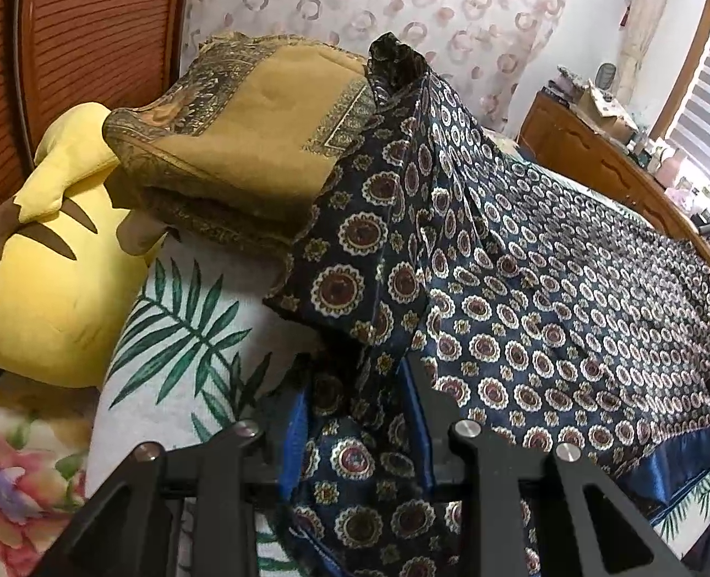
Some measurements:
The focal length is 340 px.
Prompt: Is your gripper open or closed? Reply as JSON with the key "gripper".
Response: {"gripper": "open"}

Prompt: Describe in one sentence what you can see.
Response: A dark cloth with round medallion patterns is spread over a leaf-print sheet in front of my gripper, with a folded ochre cloth and a yellow plush toy on the left and a wooden cabinet in the background.

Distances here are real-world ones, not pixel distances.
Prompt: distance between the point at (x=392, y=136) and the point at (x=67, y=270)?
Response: approximately 0.309 m

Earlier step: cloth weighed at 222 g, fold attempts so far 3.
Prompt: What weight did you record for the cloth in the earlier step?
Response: 222 g

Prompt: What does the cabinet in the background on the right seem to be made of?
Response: It seems to be made of wood.

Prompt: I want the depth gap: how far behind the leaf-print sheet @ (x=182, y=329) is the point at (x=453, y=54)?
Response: approximately 1.521 m

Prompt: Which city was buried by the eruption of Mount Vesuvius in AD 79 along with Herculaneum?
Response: Pompeii

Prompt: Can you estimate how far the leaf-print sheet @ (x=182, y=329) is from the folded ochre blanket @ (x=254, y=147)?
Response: approximately 0.084 m

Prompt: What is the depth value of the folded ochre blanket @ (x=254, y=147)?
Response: approximately 0.136 m

